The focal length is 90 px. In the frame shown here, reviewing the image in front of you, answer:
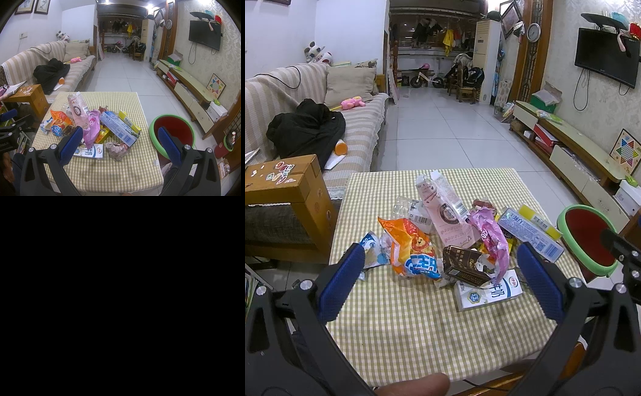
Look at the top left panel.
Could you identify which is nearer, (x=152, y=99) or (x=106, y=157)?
(x=106, y=157)

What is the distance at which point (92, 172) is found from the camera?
22.9cm

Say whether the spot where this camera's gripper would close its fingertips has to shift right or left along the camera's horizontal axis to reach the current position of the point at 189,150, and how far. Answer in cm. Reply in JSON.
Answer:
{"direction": "right", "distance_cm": 5.9}

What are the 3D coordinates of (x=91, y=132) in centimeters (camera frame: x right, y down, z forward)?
(-9.2, 9.7, 26.8)

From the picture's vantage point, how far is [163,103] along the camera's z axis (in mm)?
1279

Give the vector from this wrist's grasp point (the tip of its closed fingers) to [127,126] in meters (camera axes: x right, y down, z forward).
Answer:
(0.023, 0.051, 0.192)

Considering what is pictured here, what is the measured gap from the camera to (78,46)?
56.41 inches

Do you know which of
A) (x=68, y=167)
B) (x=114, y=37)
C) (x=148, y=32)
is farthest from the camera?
(x=114, y=37)

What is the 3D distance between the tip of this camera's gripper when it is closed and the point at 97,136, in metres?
0.22

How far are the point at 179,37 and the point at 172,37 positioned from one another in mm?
216

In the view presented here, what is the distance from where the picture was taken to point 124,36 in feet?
12.73

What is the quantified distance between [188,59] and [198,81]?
21.01 inches

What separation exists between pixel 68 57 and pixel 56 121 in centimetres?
158.3

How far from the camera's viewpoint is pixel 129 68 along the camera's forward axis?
2.31 m

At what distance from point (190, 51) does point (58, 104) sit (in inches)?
85.45

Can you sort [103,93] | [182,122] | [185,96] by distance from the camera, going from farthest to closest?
[185,96] > [103,93] > [182,122]

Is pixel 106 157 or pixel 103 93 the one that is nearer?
pixel 106 157

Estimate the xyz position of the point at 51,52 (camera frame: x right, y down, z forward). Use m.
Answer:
(-1.053, -0.743, 0.962)

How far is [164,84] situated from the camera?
178.3cm

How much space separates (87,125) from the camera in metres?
0.34

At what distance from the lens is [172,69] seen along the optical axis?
1.45 metres

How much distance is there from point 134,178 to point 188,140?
1.065 feet

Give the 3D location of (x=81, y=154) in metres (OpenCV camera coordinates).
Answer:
(-0.125, 0.170, 0.246)

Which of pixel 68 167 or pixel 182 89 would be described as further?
pixel 182 89

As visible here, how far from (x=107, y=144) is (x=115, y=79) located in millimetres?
1608

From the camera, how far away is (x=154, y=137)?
1.036 ft

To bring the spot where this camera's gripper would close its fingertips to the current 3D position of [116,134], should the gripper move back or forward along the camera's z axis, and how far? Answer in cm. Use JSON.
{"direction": "forward", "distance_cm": 16.9}
